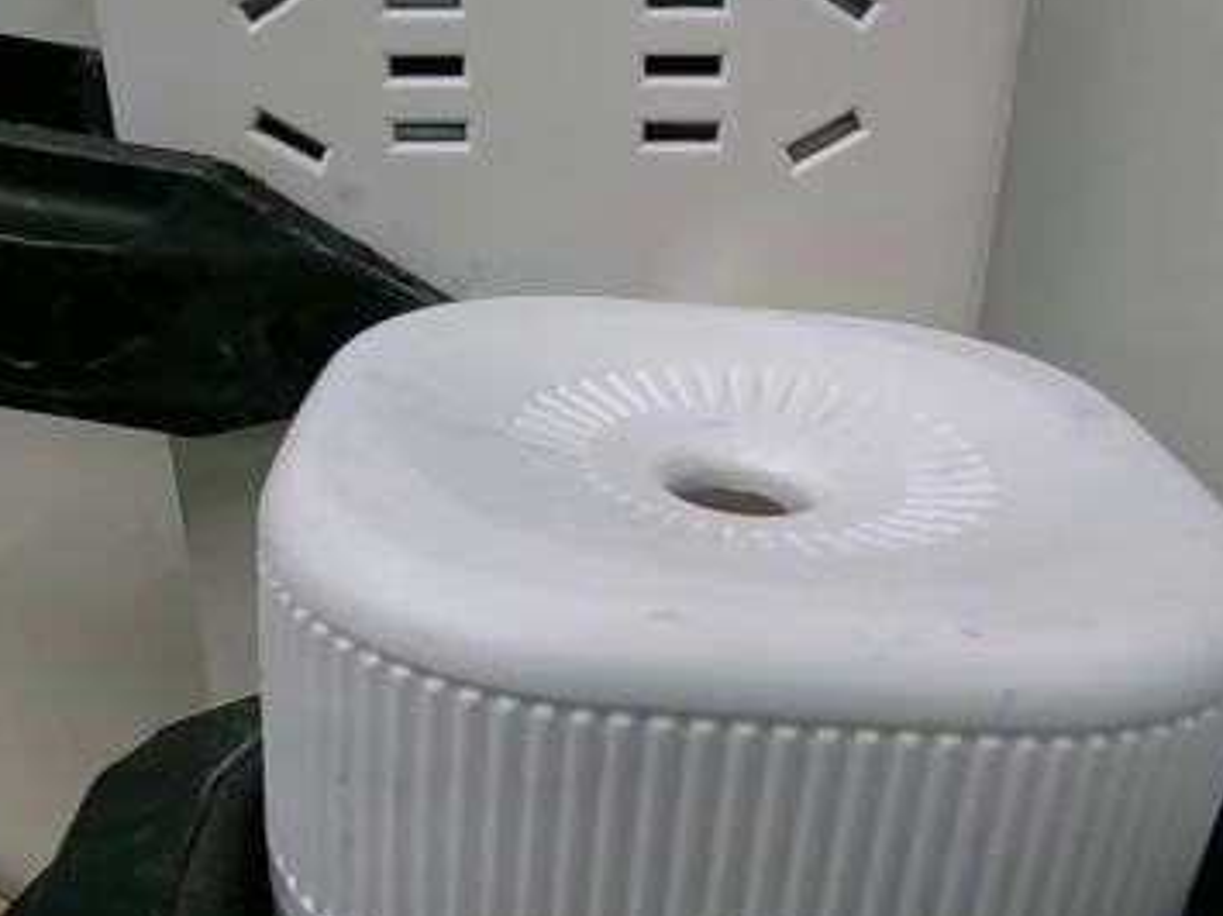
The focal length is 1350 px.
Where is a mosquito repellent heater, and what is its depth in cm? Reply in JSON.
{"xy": [756, 790], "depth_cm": 6.3}
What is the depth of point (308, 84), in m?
0.128
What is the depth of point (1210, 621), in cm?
6.7
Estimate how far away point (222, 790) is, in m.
0.078
